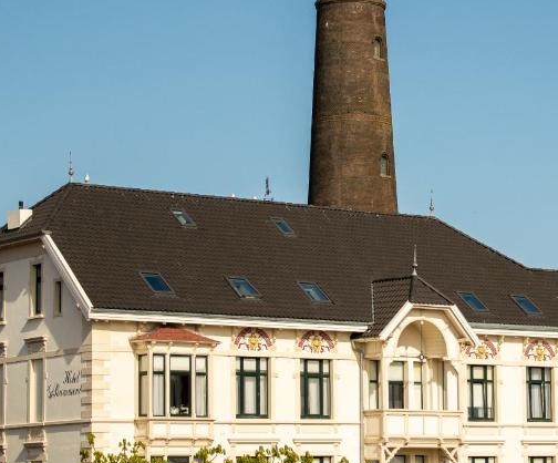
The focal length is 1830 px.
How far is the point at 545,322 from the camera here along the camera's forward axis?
177 ft

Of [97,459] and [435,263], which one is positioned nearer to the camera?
[97,459]

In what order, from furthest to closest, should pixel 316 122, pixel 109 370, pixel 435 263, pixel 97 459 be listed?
1. pixel 316 122
2. pixel 435 263
3. pixel 109 370
4. pixel 97 459

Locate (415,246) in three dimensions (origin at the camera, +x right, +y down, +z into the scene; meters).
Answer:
(4.16, 0.45, 55.69)

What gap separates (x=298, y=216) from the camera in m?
54.7

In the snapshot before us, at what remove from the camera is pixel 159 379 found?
4651cm

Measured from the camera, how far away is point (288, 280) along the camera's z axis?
166ft

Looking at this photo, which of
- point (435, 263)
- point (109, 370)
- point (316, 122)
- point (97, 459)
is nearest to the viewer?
point (97, 459)

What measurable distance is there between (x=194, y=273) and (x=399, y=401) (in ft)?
22.7

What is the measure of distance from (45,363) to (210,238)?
6155 millimetres

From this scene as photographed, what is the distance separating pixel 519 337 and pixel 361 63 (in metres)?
15.6

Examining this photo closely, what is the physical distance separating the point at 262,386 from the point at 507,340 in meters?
8.45

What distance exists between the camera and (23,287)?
163ft

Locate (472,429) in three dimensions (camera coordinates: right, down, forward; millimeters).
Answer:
(5536, 5666, 52293)

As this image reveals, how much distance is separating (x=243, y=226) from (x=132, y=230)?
162 inches

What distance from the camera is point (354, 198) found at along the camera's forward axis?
63969 millimetres

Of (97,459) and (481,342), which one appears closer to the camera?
(97,459)

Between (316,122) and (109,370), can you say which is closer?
(109,370)

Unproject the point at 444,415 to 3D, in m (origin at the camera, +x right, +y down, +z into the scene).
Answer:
(4.60, 5.13, 50.79)

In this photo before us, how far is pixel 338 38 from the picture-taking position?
65.4 meters

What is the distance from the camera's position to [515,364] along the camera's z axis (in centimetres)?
5334

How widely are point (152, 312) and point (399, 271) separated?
1013 centimetres

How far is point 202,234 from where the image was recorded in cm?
5132
